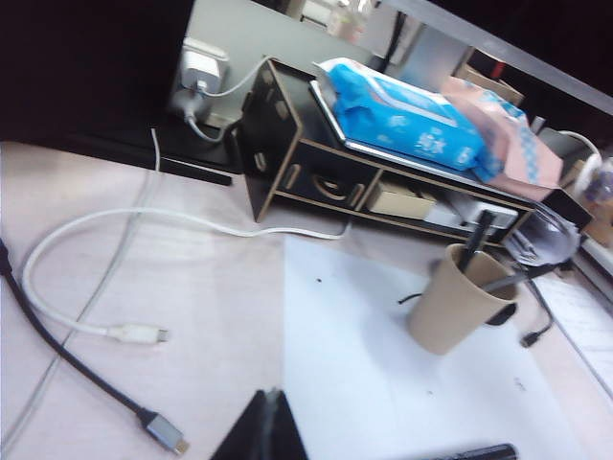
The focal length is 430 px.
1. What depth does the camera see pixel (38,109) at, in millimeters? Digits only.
342
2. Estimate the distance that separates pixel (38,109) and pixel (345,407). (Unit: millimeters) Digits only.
334
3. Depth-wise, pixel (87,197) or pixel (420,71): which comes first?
pixel (87,197)
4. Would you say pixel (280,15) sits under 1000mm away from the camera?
yes
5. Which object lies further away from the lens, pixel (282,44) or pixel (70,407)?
pixel (282,44)
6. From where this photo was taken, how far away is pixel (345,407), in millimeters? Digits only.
340
